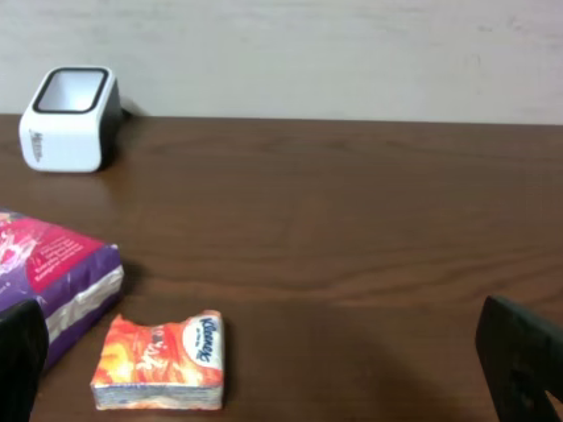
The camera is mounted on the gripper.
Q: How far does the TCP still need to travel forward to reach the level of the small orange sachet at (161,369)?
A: 9.7 centimeters
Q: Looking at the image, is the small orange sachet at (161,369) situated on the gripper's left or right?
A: left
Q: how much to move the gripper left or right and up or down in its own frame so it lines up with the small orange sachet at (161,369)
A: 5.2 centimeters to the left / 11.8 centimeters down
